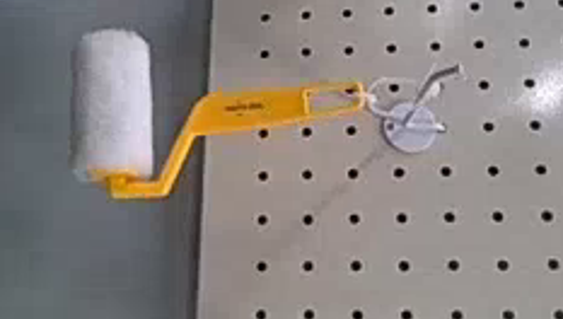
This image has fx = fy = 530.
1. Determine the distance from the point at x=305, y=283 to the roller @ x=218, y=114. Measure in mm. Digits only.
117
